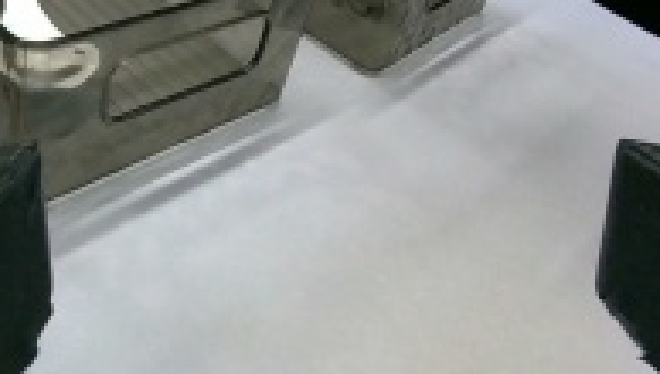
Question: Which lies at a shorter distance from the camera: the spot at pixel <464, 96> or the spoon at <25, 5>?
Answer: the spoon at <25, 5>

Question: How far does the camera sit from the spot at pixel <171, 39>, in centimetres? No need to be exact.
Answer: 26 centimetres

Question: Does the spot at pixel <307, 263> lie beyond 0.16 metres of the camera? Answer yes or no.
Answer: yes

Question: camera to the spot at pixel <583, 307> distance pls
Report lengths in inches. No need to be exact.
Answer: 13 inches

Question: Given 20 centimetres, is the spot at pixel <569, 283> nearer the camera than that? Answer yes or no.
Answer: no

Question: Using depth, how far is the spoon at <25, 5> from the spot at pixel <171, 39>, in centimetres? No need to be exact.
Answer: 11 centimetres

